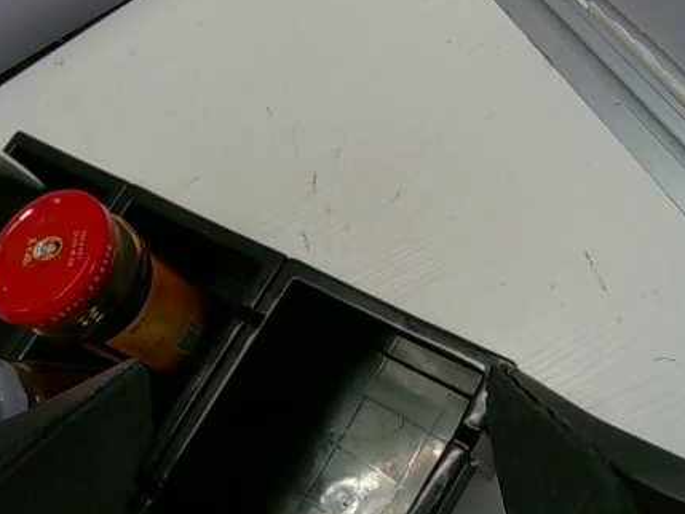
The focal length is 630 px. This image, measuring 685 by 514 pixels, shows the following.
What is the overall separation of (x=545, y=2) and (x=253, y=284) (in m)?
0.302

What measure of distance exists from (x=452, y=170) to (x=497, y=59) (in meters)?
0.086

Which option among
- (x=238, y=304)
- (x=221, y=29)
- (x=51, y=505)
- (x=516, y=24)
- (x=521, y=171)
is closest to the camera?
(x=51, y=505)

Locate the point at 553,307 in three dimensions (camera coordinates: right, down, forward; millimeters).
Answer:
(111, 27, 328)

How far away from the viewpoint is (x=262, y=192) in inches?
16.97

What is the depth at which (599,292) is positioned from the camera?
1.060 feet

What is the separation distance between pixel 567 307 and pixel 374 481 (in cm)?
13.5

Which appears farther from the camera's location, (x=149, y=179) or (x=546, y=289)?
(x=149, y=179)

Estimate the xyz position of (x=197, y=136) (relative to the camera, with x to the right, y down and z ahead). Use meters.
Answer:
(-0.109, -0.089, 0.477)

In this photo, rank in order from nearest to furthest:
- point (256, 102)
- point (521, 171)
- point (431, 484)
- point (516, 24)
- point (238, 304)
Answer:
point (431, 484) < point (238, 304) < point (521, 171) < point (516, 24) < point (256, 102)

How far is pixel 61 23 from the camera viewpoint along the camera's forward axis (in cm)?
61.9

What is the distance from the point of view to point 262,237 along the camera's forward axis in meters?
0.413

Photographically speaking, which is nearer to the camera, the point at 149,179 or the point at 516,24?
the point at 516,24

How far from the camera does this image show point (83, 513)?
108 millimetres

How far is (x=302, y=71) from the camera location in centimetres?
47.0

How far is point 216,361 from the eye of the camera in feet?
0.954

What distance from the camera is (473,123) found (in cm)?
39.8

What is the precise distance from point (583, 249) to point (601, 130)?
7.8 cm

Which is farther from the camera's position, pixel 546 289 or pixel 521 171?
pixel 521 171

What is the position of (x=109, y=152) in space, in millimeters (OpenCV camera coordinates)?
(-185, -82, 502)

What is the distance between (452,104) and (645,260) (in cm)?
15.8

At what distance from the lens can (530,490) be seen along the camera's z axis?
0.368 feet

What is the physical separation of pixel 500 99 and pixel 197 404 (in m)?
0.262
